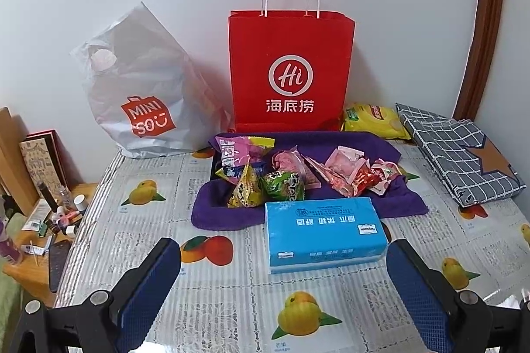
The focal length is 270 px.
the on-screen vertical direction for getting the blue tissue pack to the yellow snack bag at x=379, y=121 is up
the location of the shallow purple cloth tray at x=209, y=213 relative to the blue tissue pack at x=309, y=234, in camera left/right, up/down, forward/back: 14.0 centimeters left, 1.6 centimeters up and 5.6 centimeters forward
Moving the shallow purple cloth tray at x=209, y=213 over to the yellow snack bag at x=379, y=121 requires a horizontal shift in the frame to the right.
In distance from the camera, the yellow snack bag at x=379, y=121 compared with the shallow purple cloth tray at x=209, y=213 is farther.
